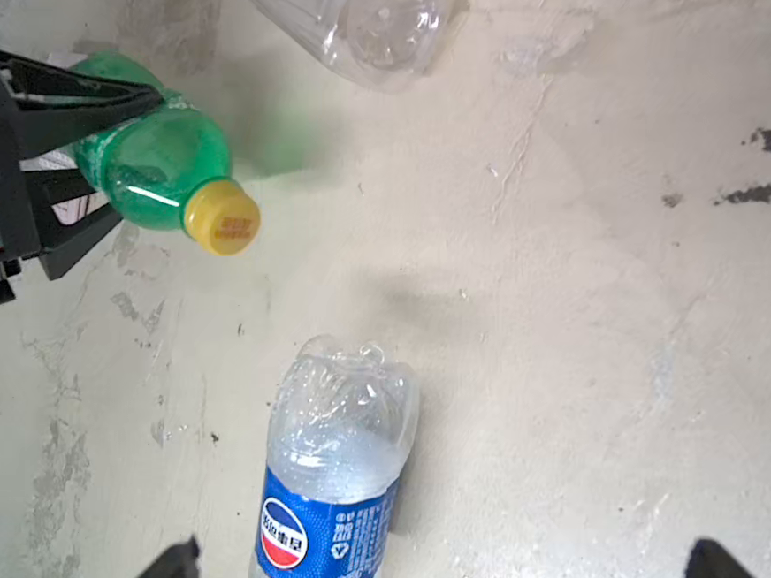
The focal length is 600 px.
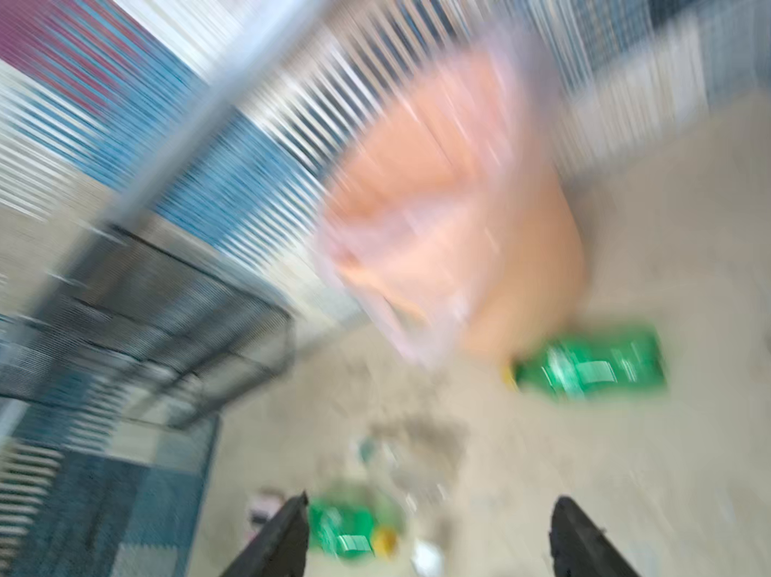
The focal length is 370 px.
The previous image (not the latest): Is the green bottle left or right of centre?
left
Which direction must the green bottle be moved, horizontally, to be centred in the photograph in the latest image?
left
